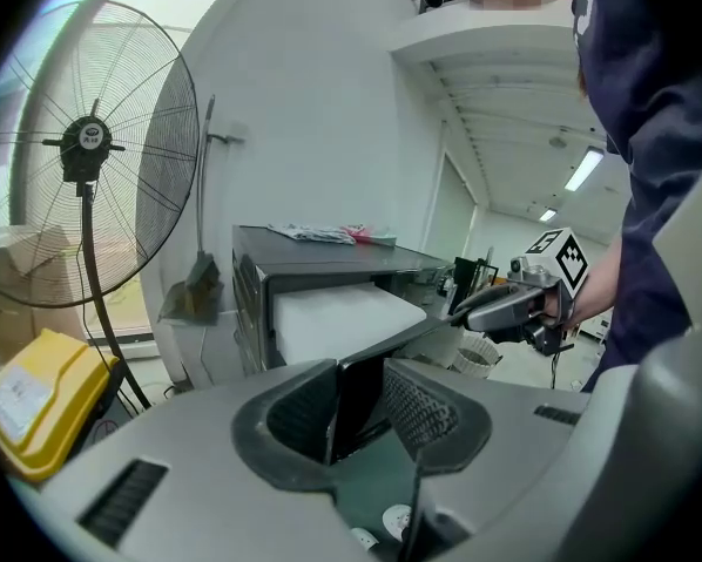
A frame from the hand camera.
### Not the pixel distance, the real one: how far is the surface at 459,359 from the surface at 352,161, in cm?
approximately 163.0 centimeters

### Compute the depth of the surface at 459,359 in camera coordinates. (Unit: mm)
approximately 1161 millimeters

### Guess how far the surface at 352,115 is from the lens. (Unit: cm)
approximately 89.6 centimeters

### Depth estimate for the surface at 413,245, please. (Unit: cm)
approximately 209.7 centimeters

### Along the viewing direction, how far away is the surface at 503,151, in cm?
approximately 203.6 centimeters

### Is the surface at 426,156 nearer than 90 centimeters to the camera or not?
nope

